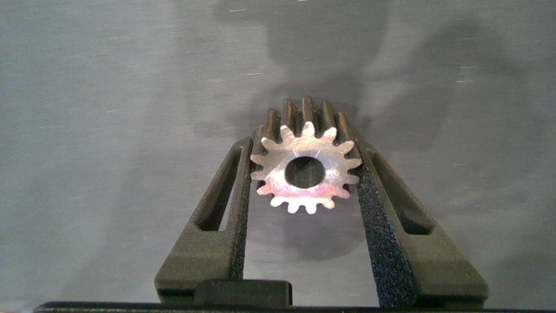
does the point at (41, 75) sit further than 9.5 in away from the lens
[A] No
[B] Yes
A
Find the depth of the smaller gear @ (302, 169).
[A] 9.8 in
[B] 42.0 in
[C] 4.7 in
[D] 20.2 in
C
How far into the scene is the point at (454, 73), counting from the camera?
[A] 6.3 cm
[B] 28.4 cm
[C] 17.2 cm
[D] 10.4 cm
D
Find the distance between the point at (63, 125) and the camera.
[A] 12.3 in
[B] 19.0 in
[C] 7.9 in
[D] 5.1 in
D
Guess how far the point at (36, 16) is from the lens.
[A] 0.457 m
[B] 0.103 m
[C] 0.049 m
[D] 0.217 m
B
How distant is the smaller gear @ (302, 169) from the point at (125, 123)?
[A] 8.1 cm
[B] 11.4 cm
A
